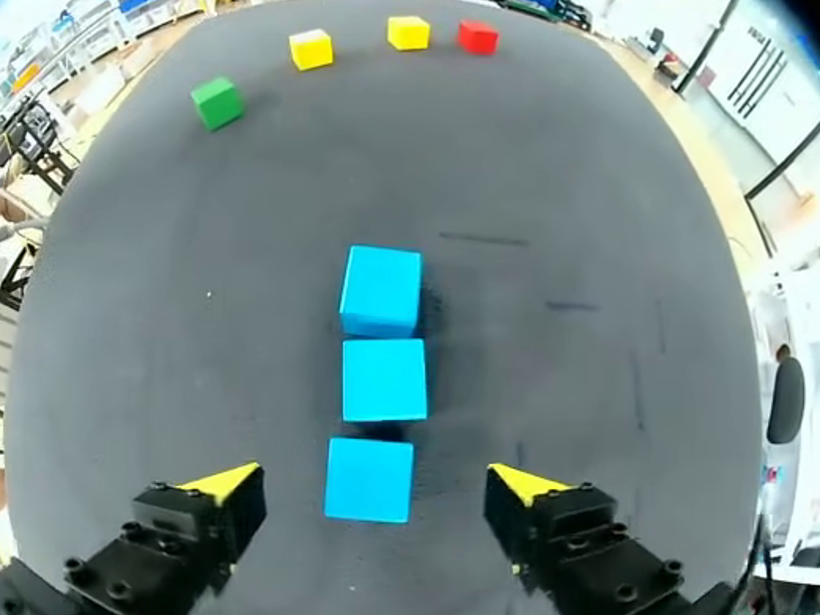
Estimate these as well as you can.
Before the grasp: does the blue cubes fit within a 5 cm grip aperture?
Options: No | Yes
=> Yes
